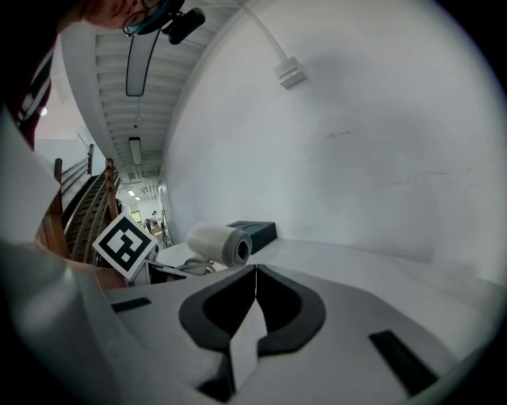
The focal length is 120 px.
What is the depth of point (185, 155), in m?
1.080
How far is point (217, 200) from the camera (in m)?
0.746
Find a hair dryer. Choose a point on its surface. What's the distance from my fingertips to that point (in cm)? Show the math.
Where the fingertips would meet: at (247, 259), depth ≈ 10.7 cm
Hair dryer: at (219, 243), depth ≈ 18.7 cm
Forward = object depth - fingertip depth = 18.7 - 10.7 = 8.0 cm
Right of the fingertips ≈ -5.1 cm
Down from the fingertips ≈ 1.2 cm
Distance = √(forward² + right² + down²) = √(8.0² + (-5.1)² + 1.2²) = 9.6 cm
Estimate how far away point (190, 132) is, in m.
0.920
